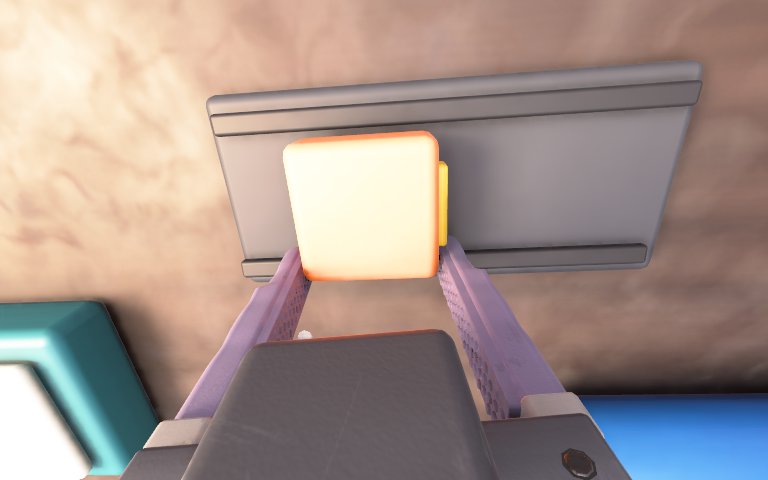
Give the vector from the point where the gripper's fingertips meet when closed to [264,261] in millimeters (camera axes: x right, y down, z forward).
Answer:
(-58, 3, 8)

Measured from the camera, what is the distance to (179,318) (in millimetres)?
216

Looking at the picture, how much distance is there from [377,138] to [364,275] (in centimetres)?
5.7

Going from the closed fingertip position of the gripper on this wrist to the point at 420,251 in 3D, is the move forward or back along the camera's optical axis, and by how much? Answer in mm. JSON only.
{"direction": "back", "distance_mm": 32}

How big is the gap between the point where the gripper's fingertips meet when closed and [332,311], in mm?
60

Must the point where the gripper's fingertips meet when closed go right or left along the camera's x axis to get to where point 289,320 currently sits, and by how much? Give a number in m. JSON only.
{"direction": "left", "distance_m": 0.029}

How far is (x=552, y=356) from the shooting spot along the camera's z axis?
0.702 ft

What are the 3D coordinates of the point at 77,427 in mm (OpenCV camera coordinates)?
(-187, 115, 202)

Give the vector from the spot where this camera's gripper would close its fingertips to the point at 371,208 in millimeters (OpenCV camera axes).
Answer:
(1, -21, -39)

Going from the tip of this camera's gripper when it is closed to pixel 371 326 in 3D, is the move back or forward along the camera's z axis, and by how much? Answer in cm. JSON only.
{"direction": "forward", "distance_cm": 4.3}

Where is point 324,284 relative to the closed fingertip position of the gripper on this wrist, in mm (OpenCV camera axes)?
(-30, 19, 32)

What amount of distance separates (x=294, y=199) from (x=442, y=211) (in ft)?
0.197

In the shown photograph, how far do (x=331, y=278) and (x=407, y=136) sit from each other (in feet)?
0.220

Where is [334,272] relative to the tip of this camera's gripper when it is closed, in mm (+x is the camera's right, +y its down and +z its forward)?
(-16, 6, -27)

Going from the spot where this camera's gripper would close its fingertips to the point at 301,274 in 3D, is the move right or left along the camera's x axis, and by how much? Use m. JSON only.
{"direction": "left", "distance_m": 0.031}

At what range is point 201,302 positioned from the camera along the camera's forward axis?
0.210m

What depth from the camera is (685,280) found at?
189 mm

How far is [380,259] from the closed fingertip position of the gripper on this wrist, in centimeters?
3.0

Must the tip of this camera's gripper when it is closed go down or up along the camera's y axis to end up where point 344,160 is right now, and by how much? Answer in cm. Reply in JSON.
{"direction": "up", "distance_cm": 3.8}

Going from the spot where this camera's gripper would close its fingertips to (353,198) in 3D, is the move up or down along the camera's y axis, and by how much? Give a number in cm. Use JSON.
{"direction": "up", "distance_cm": 2.4}
